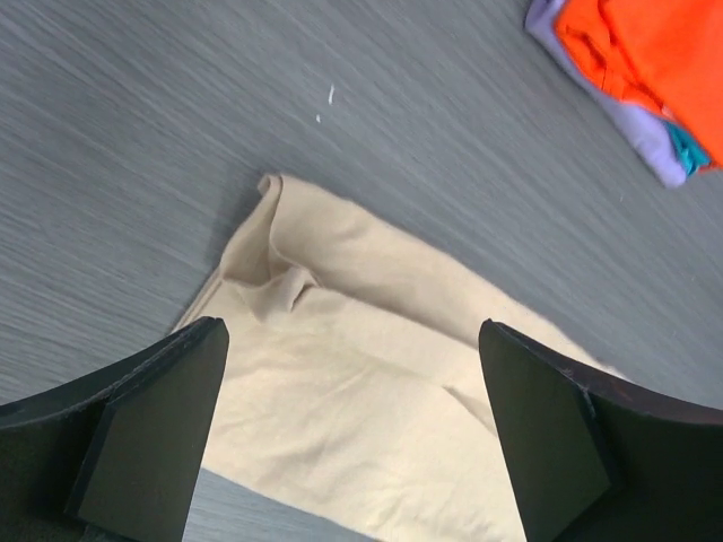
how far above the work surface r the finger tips I'd estimate 131 mm.
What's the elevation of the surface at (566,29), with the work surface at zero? It's 33 mm up.
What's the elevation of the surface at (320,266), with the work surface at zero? It's 18 mm up.
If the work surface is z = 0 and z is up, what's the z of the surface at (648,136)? It's 19 mm up.
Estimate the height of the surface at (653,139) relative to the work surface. It's 21 mm up.
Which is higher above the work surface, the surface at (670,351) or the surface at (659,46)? It's the surface at (659,46).
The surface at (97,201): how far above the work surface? Its height is 0 mm.
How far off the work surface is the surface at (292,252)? It's 18 mm up.
